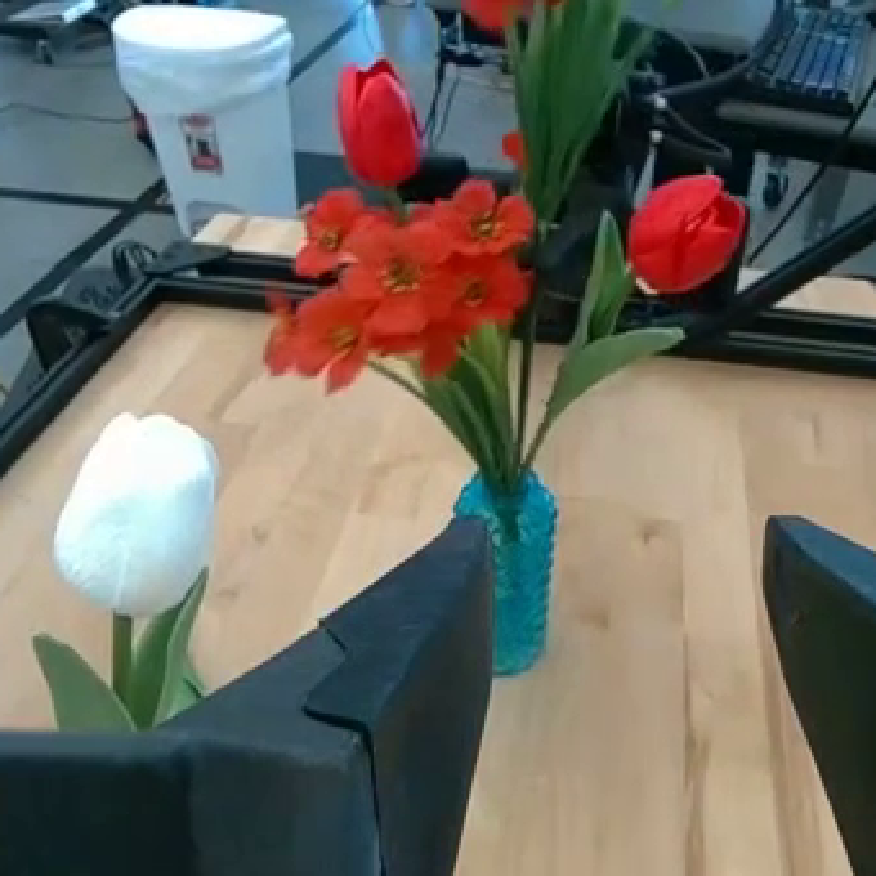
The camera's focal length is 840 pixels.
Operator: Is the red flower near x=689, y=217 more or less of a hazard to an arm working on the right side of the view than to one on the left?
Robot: More
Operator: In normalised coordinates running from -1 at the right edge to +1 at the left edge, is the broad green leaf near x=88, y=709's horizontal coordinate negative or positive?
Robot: Positive
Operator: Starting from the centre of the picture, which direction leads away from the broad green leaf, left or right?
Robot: Right
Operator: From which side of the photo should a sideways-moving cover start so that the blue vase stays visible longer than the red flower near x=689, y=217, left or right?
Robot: Right
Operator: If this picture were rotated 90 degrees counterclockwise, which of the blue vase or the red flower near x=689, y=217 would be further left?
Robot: The red flower
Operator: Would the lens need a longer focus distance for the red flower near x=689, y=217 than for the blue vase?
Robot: No
